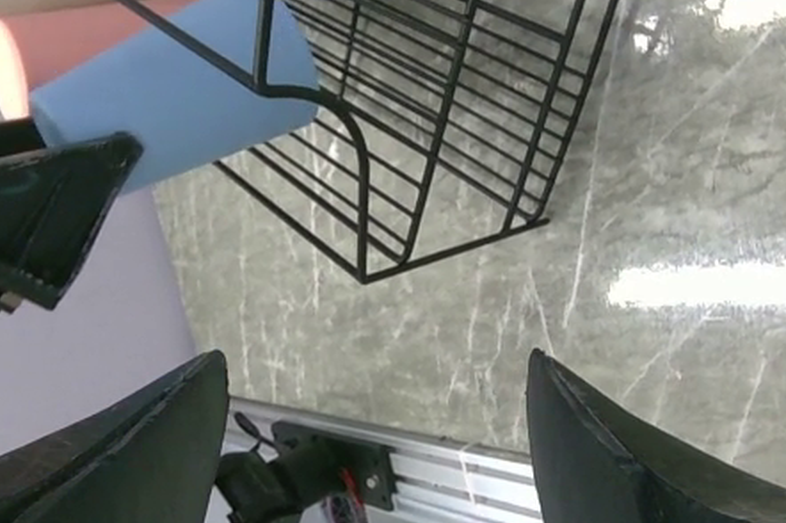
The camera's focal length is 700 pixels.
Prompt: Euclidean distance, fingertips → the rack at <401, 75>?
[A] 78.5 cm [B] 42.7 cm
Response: B

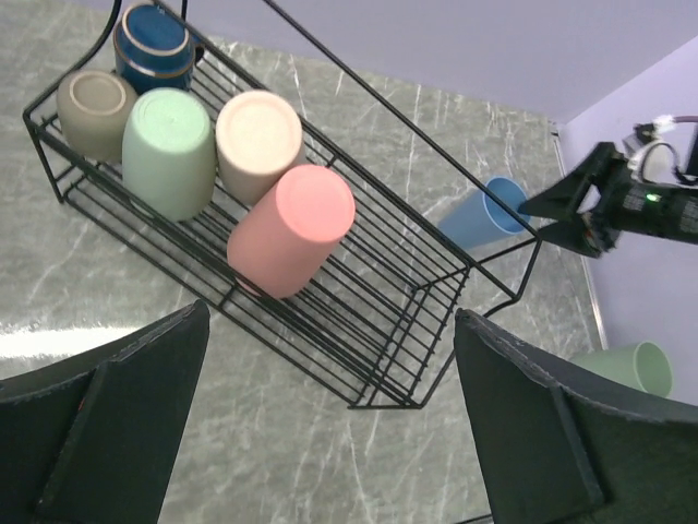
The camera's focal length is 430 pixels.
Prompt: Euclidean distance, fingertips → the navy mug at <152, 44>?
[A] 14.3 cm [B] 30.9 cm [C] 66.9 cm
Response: B

